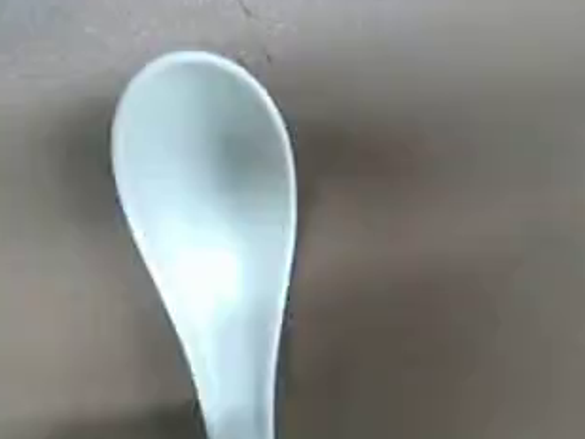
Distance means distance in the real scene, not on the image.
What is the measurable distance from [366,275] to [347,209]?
0.016 metres

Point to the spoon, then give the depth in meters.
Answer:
[212, 277], 0.151 meters

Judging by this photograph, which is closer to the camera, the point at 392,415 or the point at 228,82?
the point at 228,82

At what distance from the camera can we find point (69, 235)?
0.530ft

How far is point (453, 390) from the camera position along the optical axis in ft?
0.563

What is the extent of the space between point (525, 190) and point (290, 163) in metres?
0.053

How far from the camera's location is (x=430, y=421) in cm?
17.3

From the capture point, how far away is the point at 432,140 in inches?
6.24

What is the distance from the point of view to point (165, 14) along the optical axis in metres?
0.152

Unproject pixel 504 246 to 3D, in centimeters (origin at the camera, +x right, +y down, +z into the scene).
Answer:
(4.7, 0.6, 16.4)

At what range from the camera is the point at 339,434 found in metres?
0.173

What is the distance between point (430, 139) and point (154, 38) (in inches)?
2.43

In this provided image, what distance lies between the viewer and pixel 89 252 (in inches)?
6.40

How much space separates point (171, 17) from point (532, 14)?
2.92 inches

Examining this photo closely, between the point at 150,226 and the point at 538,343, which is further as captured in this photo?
the point at 538,343

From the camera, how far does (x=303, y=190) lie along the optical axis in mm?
160

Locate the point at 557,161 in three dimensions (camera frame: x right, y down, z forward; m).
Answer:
(0.057, -0.012, 0.160)
